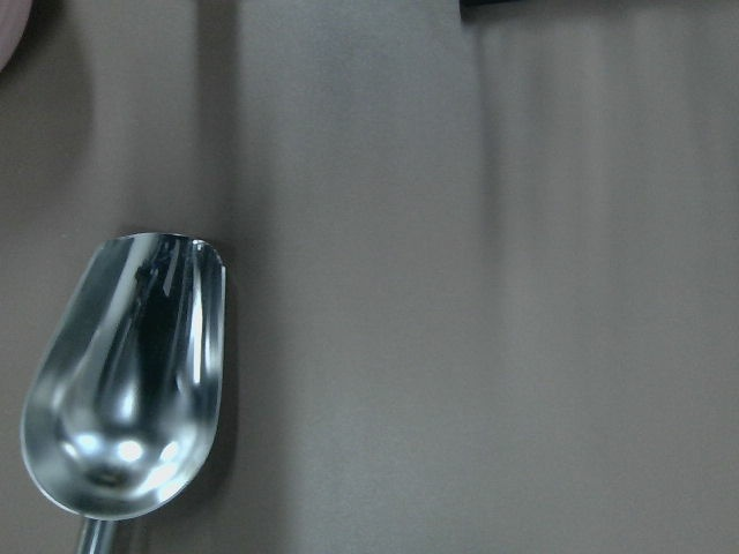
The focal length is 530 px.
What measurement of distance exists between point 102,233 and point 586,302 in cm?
28.8

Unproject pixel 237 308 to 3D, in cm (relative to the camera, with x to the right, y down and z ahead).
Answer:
(-7.9, 2.0, 31.6)

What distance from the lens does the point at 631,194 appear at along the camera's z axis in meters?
0.32

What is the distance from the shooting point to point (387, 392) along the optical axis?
308mm

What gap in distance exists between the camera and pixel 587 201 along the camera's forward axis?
1.030 ft

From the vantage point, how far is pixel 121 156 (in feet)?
1.04

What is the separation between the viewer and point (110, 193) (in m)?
0.32

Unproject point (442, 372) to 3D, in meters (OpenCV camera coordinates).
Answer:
(0.041, 0.056, 0.306)

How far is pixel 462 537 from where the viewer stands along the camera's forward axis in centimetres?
31.2

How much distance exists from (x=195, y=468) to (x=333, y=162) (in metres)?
0.19

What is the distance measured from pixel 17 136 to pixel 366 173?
8.19 inches

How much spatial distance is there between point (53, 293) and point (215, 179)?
11.8 cm

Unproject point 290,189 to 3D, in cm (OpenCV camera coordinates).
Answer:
(-4.7, -5.0, 31.2)

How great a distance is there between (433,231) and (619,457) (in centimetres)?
17.3

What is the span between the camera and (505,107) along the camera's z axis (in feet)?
1.02

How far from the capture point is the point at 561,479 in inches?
12.33

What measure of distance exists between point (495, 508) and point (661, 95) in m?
0.26

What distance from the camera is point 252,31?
1.035 feet
